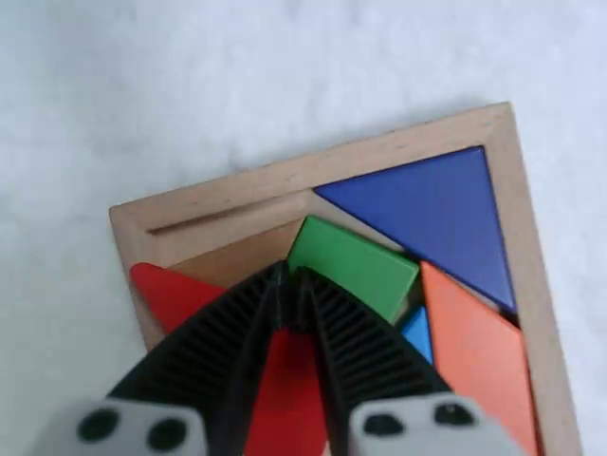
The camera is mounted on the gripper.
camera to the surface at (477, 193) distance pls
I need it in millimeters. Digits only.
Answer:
128
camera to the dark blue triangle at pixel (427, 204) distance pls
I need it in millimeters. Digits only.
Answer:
129
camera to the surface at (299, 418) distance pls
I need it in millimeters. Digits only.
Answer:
133
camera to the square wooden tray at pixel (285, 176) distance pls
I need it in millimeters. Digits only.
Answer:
135
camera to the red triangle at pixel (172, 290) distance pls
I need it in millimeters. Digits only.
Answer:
136
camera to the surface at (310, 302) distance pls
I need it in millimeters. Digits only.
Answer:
116
